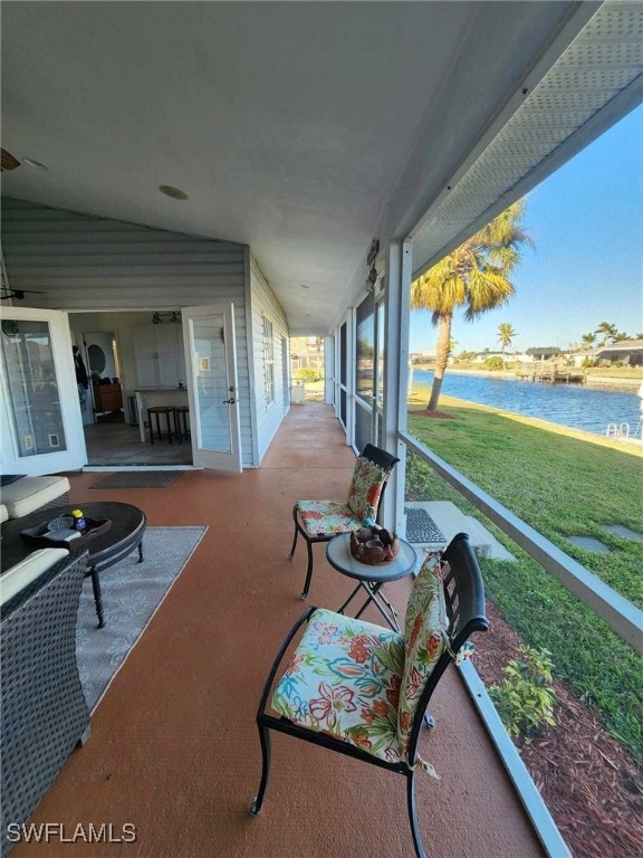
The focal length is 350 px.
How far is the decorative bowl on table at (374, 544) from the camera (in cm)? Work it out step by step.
Opposite edges: (349, 546), (398, 546)
True span ≈ 23.5 cm
Span in pixels = 398 − 349 = 49 px
Distance = focal length × true span ÷ span in pixels = 350 × 23.5 ÷ 49 = 167.9 cm
